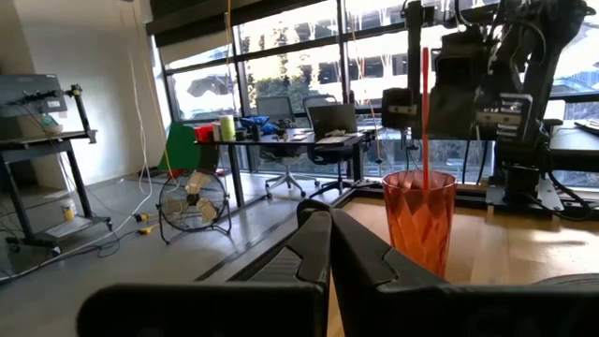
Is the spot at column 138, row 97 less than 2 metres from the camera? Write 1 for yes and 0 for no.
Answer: 0
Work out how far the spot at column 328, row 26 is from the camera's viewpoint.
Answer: 3.73 metres.
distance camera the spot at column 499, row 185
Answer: 0.73 metres.
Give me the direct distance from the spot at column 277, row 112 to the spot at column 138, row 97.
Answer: 2.78 metres.
